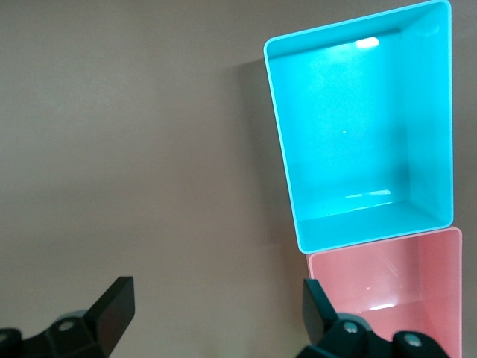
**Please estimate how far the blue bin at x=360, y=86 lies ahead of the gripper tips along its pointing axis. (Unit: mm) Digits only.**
345

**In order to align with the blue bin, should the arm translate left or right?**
right

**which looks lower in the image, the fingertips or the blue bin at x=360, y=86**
the fingertips

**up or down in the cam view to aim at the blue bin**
up

